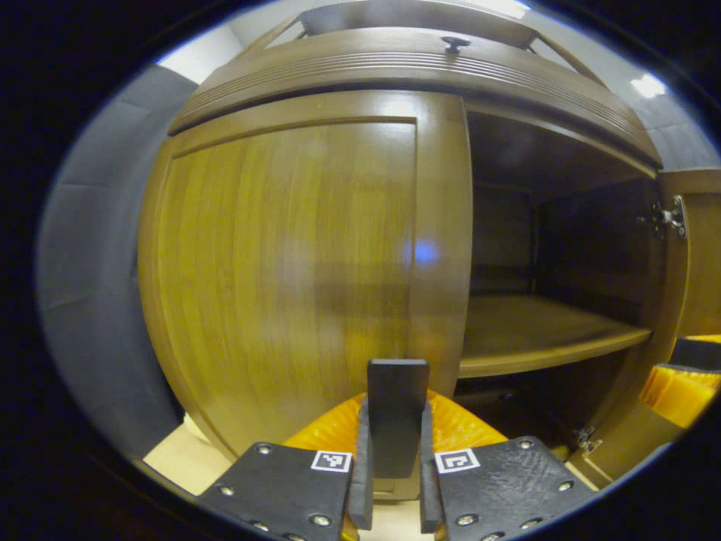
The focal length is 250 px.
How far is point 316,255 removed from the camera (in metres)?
0.144

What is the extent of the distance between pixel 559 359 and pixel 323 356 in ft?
0.620

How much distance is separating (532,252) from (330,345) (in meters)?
0.533

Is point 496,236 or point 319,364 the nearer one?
point 319,364

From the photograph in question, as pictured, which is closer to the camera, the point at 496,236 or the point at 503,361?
the point at 503,361

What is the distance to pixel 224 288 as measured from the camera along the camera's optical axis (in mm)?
154

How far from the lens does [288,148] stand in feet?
0.458

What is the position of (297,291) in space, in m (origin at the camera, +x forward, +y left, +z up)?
(0.147, 0.040, -0.015)

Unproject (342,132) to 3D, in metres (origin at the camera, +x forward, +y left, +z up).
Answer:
(0.133, 0.015, 0.102)

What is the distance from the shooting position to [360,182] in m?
0.135

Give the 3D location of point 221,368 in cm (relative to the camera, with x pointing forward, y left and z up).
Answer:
(15.5, 11.4, -8.7)

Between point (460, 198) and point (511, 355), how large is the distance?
143 mm

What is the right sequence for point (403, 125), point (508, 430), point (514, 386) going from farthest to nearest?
1. point (514, 386)
2. point (508, 430)
3. point (403, 125)

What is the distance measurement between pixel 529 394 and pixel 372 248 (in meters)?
0.572

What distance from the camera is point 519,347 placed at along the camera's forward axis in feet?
0.541

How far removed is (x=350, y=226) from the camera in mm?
139

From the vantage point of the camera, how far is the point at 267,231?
0.478 ft

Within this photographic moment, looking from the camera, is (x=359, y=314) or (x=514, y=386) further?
(x=514, y=386)

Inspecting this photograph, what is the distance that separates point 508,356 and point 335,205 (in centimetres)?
17.8

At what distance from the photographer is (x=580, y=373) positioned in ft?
0.810

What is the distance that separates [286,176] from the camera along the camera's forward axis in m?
0.142

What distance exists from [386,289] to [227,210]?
125mm

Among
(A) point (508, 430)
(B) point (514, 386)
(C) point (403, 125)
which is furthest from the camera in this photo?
(B) point (514, 386)
